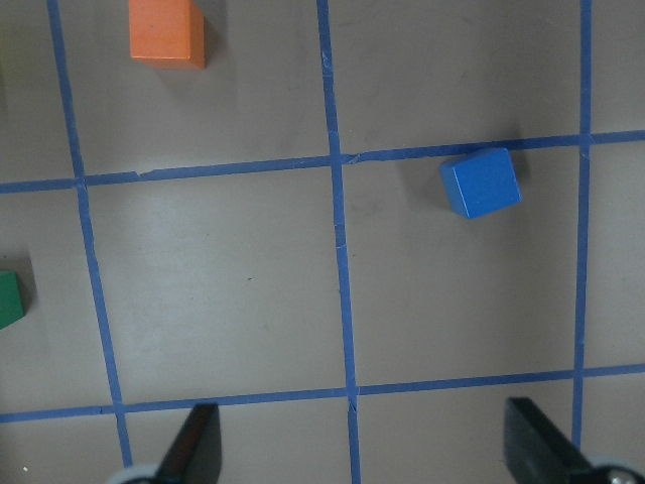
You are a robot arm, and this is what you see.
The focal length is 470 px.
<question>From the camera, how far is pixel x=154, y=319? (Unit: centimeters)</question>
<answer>About 47.6 centimeters.</answer>
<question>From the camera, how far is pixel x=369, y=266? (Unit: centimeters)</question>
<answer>About 46.8 centimeters.</answer>
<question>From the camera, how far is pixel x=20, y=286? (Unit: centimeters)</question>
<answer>About 46.7 centimeters.</answer>
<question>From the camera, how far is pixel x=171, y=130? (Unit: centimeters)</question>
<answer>About 44.2 centimeters.</answer>
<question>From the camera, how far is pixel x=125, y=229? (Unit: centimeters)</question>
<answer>About 45.9 centimeters.</answer>
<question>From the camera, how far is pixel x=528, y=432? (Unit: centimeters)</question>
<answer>About 12.8 centimeters.</answer>
